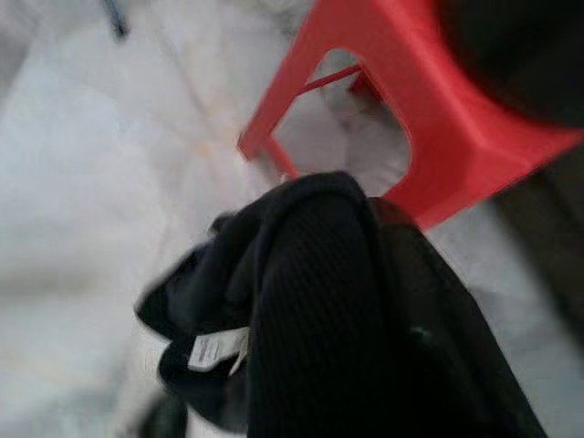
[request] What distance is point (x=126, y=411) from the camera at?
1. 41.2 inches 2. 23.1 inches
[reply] 2. 23.1 inches
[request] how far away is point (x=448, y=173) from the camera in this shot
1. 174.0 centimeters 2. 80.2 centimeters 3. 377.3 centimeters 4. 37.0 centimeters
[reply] 4. 37.0 centimeters
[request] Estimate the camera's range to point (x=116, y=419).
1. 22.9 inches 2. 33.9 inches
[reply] 1. 22.9 inches
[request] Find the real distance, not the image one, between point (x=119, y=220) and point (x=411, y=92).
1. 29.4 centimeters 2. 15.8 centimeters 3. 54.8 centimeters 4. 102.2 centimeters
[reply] 3. 54.8 centimeters
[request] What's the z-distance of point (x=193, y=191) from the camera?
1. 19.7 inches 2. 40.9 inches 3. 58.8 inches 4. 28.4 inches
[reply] 4. 28.4 inches
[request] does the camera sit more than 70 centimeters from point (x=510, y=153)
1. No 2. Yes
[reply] 1. No
